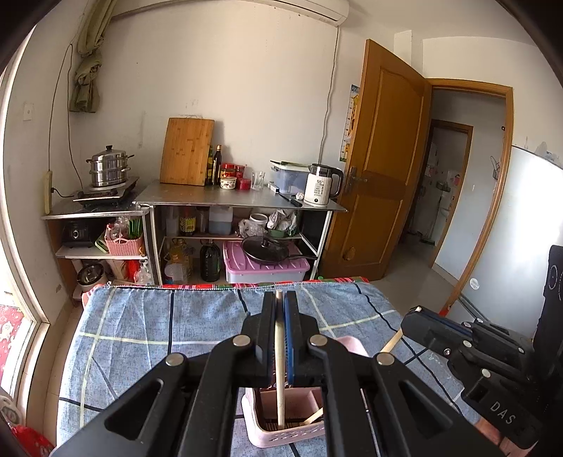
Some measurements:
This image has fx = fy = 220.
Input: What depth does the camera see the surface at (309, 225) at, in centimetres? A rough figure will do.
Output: 160 cm.
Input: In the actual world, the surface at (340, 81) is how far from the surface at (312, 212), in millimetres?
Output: 1104 mm.
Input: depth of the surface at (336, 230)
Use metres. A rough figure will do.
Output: 1.49 m.
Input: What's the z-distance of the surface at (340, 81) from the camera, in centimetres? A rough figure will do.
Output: 131 cm.
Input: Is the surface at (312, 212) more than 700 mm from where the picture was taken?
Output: Yes.
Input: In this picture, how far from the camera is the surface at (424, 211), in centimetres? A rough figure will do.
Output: 308 cm.
